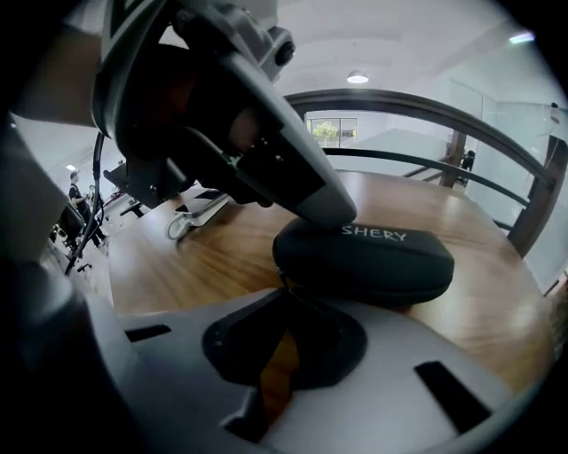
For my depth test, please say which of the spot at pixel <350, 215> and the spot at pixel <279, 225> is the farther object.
The spot at pixel <279, 225> is deeper.
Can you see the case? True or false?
true
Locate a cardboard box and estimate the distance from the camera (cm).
I can't spot any cardboard box.
